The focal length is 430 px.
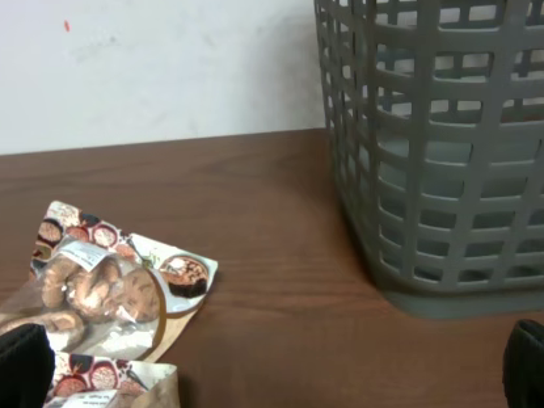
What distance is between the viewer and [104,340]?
291 mm

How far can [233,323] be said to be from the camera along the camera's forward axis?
318mm

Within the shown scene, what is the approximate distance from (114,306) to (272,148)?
0.325 meters

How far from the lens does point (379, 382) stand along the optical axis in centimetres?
27.2

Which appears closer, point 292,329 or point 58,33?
point 292,329

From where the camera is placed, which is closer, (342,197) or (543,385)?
(543,385)

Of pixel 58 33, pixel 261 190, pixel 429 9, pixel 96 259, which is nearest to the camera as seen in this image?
pixel 429 9

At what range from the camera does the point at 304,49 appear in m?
0.560

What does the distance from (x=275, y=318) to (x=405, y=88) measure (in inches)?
7.47

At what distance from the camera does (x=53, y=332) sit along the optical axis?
0.283 m

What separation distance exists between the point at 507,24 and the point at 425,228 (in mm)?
118

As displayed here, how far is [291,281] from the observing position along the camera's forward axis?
353 millimetres

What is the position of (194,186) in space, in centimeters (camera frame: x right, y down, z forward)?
(-9.1, -2.0, 49.4)

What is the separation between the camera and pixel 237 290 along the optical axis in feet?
1.136

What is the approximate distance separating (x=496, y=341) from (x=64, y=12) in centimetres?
59.4

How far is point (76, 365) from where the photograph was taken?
8.8 cm

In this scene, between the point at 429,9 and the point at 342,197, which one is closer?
the point at 429,9

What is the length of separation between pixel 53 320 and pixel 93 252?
0.057 meters

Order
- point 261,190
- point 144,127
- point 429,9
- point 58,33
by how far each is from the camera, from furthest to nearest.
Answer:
1. point 144,127
2. point 58,33
3. point 261,190
4. point 429,9

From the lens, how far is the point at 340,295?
1.107 feet

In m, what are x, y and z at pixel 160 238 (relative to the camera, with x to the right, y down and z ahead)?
(-0.110, 0.033, 0.413)

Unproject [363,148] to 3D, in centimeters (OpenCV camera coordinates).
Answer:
(6.1, -3.7, 28.7)

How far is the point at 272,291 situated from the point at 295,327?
1.59 inches
